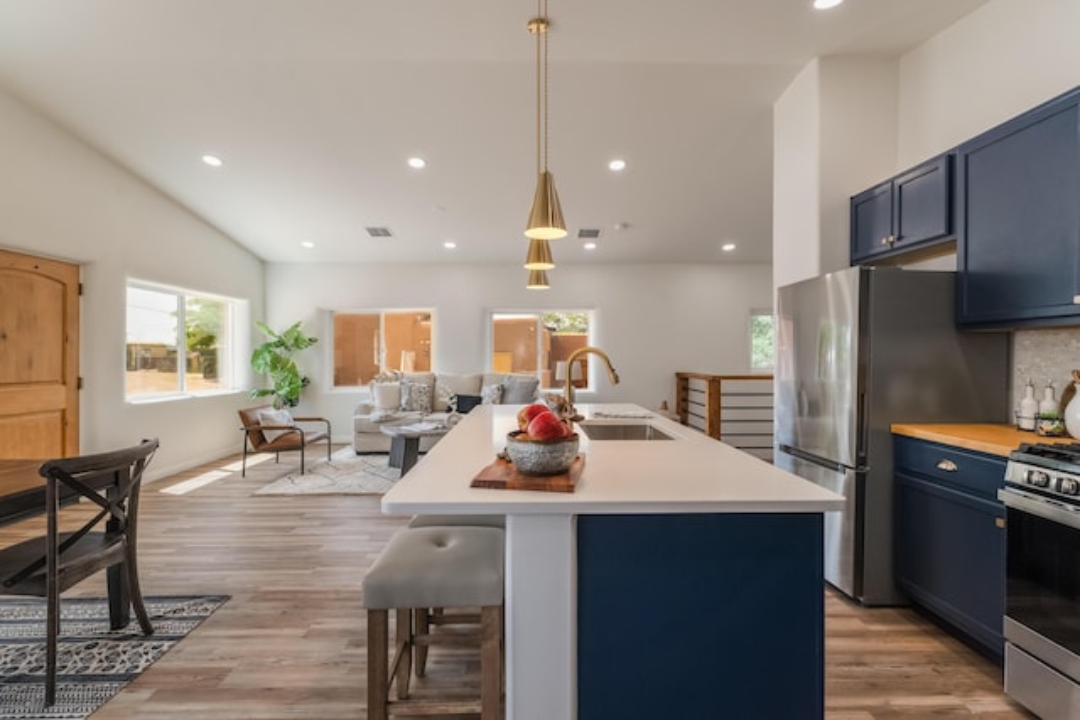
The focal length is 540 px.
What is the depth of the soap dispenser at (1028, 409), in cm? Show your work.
Edge pixels: (1031, 381), (1024, 430)
True size ≈ 21.4 cm
Size in the image = √((1031 − 1024)² + (430 − 381)²) = 49 px
Depth = focal length × true size ÷ size in the image = 540 × 21.4 ÷ 49 = 235.8 cm
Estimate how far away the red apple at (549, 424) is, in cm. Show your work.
Edge pixels: (526, 431), (572, 431)
True size ≈ 12.8 cm
Size in the image = 572 − 526 = 46 px
Depth = focal length × true size ÷ size in the image = 540 × 12.8 ÷ 46 = 150.3 cm
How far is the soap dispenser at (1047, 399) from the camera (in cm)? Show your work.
Edge pixels: (1050, 381), (1048, 414)
True size ≈ 13.8 cm
Size in the image = √((1050 − 1048)² + (414 − 381)²) = 33 px
Depth = focal length × true size ÷ size in the image = 540 × 13.8 ÷ 33 = 225.8 cm
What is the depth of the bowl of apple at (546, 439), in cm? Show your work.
Edge pixels: (506, 439), (579, 439)
True size ≈ 20.1 cm
Size in the image = 579 − 506 = 73 px
Depth = focal length × true size ÷ size in the image = 540 × 20.1 ÷ 73 = 148.7 cm
